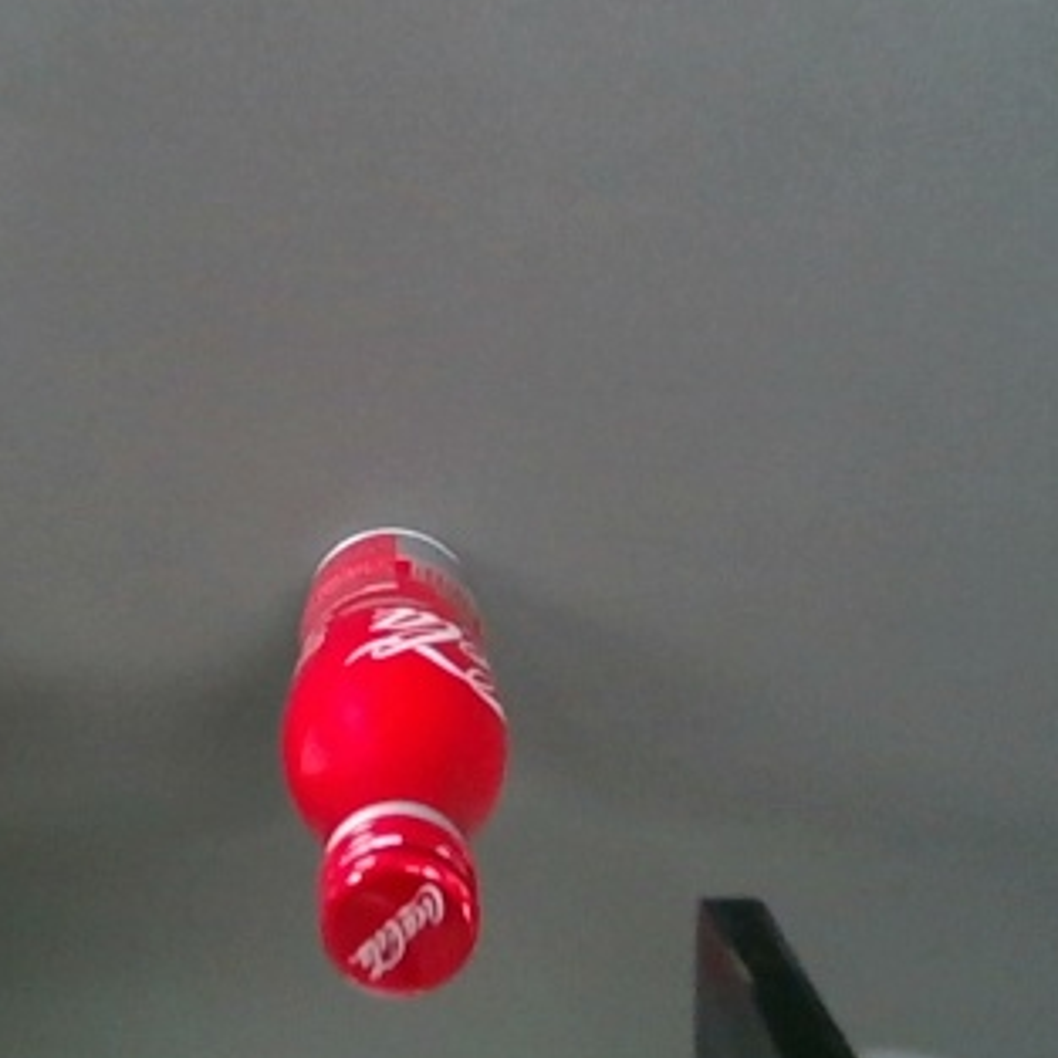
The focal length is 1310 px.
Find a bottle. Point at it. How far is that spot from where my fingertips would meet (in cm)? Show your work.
Where the fingertips would meet: pixel (299, 922), depth ≈ 15.5 cm
Bottle: pixel (390, 725), depth ≈ 26.6 cm
Ahead = object depth - fingertip depth = 26.6 - 15.5 = 11.1 cm
Right of the fingertips ≈ 1.2 cm
Down from the fingertips ≈ -0.2 cm
Straight-line distance = √(ahead² + right² + down²) = √(11.1² + 1.2² + (-0.2)²) = 11.2 cm
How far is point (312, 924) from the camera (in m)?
0.420
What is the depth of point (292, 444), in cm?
39.1
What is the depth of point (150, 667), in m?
0.402
